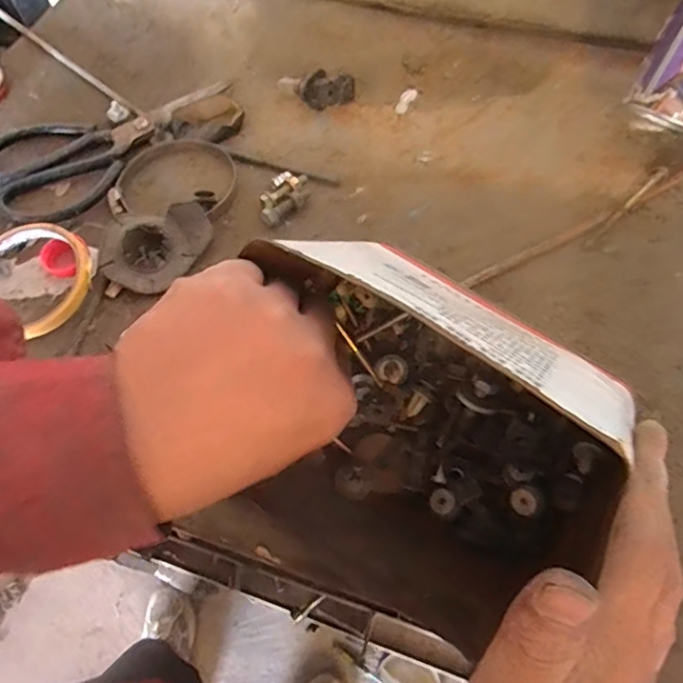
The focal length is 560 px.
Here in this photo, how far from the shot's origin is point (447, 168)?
0.444m

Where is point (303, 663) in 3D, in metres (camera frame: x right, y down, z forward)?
(-0.084, 0.710, 1.247)

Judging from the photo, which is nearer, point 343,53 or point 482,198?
point 482,198

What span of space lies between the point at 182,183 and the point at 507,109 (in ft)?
0.934

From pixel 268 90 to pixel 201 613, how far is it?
116.1cm

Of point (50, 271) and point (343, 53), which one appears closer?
point (50, 271)

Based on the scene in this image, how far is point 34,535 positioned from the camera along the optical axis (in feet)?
0.568

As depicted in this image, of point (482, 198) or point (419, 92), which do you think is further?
point (419, 92)

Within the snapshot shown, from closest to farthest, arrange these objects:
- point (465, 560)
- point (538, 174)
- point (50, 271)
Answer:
point (465, 560), point (50, 271), point (538, 174)

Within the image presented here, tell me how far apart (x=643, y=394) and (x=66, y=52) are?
1.898 feet

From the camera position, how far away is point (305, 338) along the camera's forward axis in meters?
0.199

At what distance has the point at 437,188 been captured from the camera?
1.418ft

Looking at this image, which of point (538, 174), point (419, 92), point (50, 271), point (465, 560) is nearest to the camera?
point (465, 560)

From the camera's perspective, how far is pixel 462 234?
40.8cm

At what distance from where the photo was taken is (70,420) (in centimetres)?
17.0

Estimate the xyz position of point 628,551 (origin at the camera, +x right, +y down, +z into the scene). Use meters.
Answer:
(0.100, 0.073, 0.198)

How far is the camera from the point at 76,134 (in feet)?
1.505

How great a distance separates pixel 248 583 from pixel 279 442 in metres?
1.104

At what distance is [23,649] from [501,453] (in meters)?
1.461

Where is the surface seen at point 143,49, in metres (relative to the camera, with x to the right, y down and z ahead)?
(-0.194, -0.286, 0.532)

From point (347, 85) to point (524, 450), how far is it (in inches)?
13.45

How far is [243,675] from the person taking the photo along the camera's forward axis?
1.234 m

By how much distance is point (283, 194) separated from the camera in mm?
421
